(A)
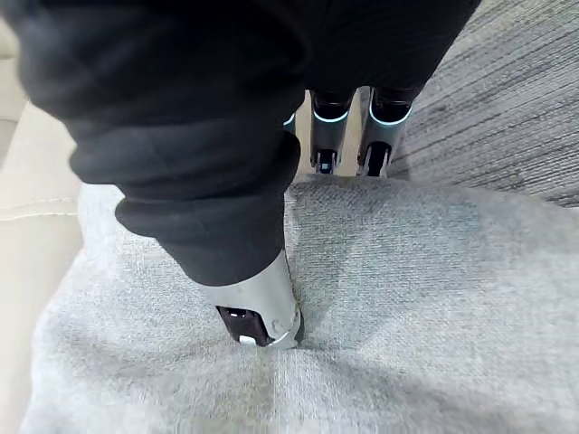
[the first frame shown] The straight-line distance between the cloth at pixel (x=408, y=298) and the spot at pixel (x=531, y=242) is 6.0 cm.
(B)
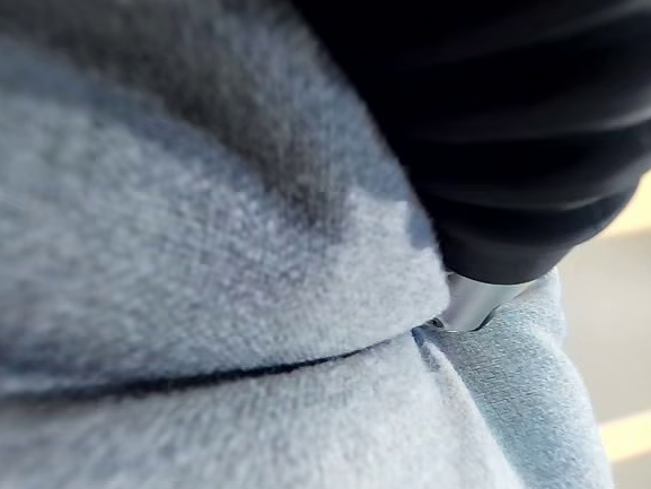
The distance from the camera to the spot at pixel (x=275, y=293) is 6.1 cm.
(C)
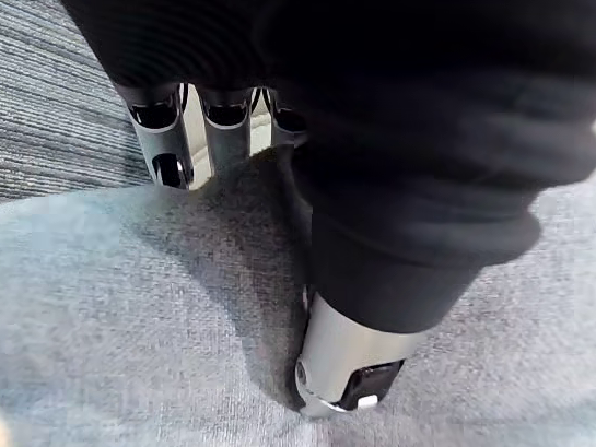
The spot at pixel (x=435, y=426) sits 9.3 cm from the camera.
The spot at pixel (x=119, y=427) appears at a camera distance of 9.8 cm.
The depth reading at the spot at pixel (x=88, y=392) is 10.2 cm.
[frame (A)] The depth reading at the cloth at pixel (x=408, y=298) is 11.0 cm.
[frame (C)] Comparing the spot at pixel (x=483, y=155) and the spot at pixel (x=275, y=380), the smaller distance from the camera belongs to the spot at pixel (x=483, y=155).
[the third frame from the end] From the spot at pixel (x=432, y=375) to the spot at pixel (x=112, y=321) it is 13.6 cm.
